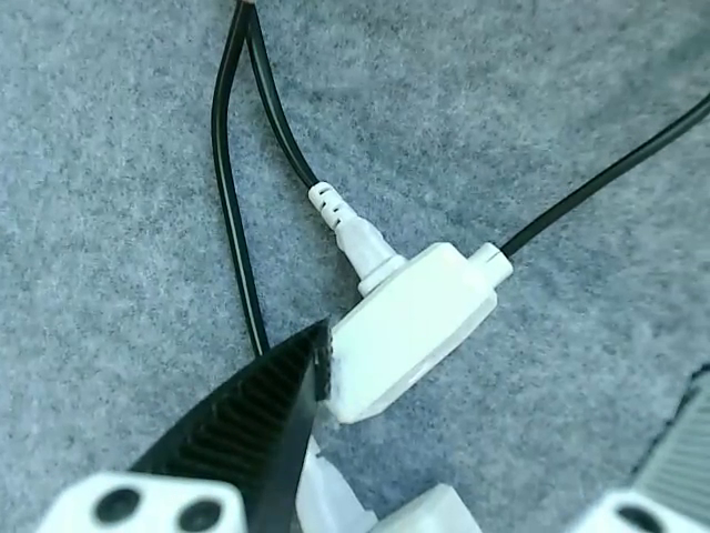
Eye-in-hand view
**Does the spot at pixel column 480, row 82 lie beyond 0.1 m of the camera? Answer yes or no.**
Yes.

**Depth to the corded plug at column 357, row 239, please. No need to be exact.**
0.15 m.

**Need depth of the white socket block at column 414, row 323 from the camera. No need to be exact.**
0.13 m.

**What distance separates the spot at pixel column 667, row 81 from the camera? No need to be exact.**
0.16 m.

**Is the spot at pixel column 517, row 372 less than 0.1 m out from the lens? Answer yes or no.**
No.

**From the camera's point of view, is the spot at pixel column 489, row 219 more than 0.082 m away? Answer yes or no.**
Yes.

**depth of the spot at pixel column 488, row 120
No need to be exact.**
0.17 m.

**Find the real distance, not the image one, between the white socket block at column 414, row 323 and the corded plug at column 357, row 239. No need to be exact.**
0.03 m.

